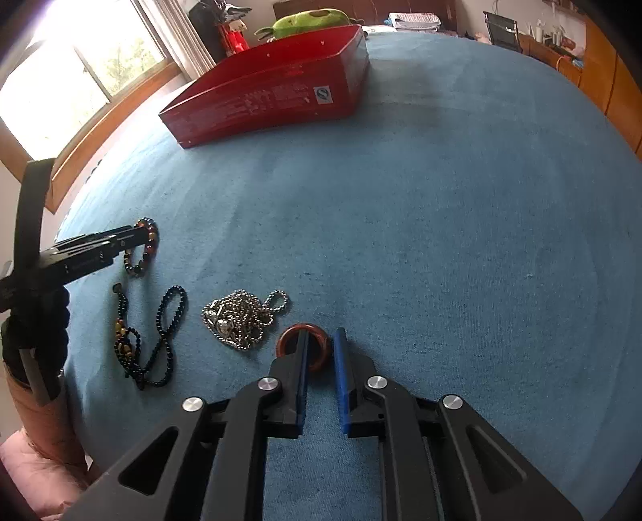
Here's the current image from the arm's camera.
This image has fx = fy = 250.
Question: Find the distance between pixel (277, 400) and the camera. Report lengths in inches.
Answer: 2.8in

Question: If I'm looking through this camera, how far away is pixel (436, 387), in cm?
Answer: 10.3cm

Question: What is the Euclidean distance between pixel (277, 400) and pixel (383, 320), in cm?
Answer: 7.2cm

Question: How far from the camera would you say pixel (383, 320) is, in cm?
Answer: 12.4cm

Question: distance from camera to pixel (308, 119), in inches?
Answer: 8.5in

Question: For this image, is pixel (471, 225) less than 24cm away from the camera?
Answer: yes

